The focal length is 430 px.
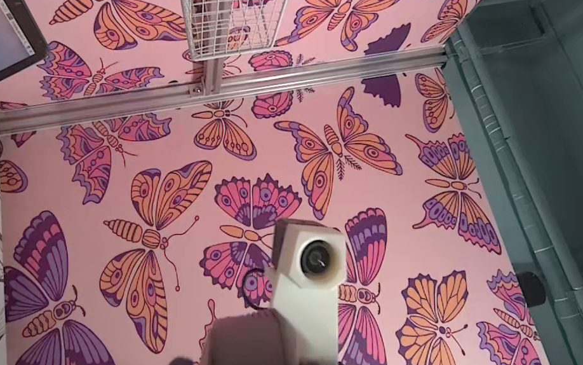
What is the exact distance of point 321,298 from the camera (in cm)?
27.2

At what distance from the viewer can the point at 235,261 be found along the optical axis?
2.584 ft

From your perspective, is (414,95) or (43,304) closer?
(43,304)

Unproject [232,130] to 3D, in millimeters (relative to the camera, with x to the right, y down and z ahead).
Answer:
(-122, -100, 846)

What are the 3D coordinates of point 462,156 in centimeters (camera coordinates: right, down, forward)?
(34.9, -5.6, 92.9)

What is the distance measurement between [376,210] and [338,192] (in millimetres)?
80

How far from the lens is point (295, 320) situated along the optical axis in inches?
10.62

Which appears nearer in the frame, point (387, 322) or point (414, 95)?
point (387, 322)

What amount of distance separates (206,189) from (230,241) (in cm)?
10.3

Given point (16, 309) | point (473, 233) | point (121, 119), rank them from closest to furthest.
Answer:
point (16, 309), point (121, 119), point (473, 233)

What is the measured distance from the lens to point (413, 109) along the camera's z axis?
3.065 feet

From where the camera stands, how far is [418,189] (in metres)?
0.891

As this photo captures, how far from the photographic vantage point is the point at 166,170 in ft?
2.626

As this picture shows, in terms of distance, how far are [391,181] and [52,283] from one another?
653 millimetres

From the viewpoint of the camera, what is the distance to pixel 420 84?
95.2 centimetres

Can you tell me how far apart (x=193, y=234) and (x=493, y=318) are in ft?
1.880

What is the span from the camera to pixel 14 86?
664 millimetres
